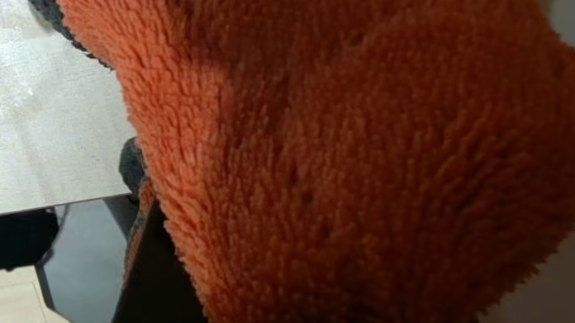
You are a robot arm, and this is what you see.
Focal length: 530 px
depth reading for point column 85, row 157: 21 cm
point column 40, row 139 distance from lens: 20 cm
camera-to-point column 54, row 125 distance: 20 cm
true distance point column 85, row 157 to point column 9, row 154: 3 cm
